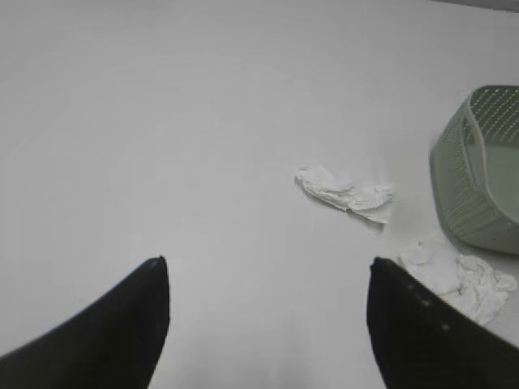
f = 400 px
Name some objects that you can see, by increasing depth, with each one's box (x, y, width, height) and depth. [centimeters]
1. green plastic basket: [431, 86, 88, 168], 38.4 cm
2. crumpled white tissue: [399, 236, 118, 89], 38.9 cm
3. crumpled white tissue: [296, 167, 97, 57], 40.7 cm

